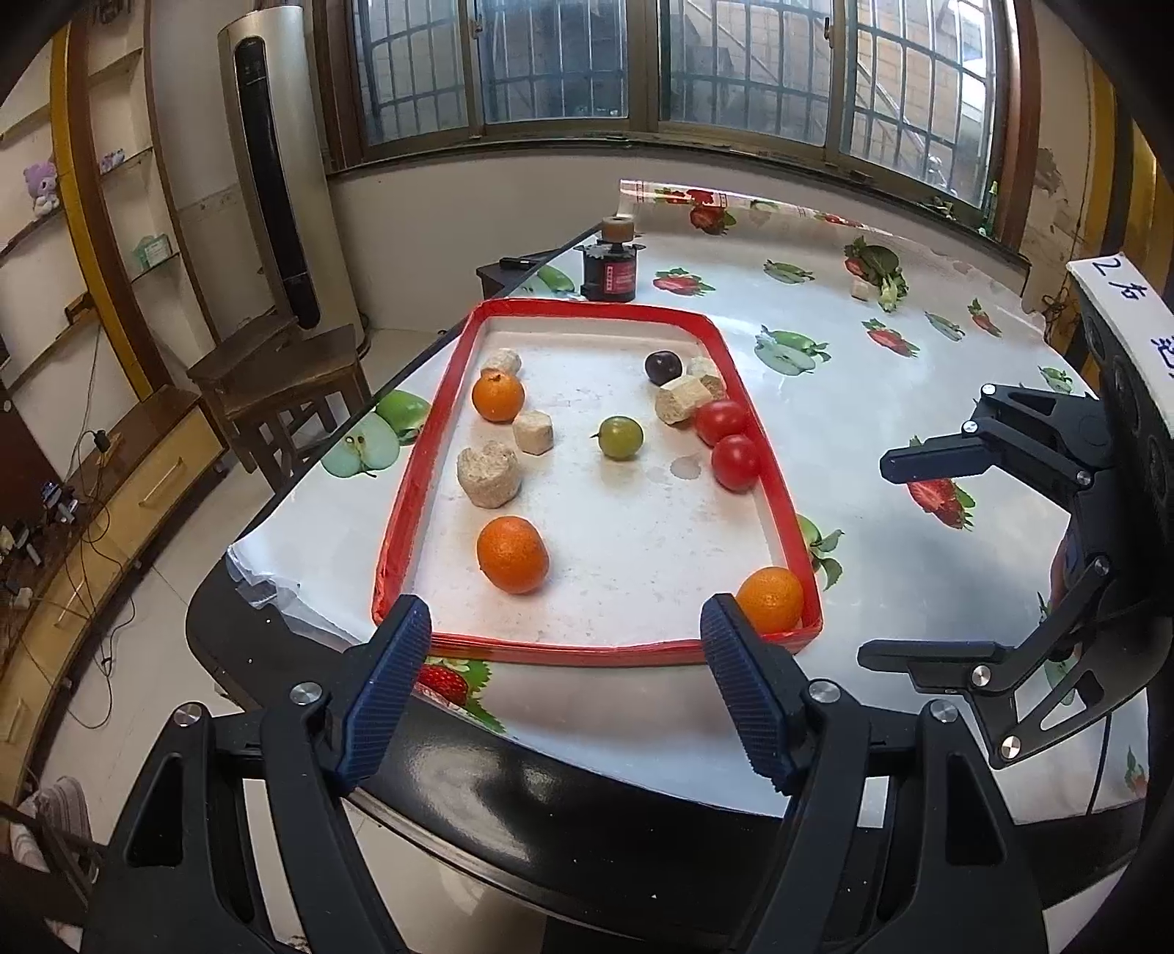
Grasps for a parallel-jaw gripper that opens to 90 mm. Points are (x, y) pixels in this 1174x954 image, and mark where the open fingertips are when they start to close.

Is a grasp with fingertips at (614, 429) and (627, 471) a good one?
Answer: Yes

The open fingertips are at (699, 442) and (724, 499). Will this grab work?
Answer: No

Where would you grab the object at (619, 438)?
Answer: [[588, 456], [649, 441]]

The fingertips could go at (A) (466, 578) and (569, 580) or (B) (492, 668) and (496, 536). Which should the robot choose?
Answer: A

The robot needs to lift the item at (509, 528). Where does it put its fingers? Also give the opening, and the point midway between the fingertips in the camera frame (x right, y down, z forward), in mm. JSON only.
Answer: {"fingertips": [[464, 581], [570, 562]], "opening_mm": 54, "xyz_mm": [-23, 44, 218]}

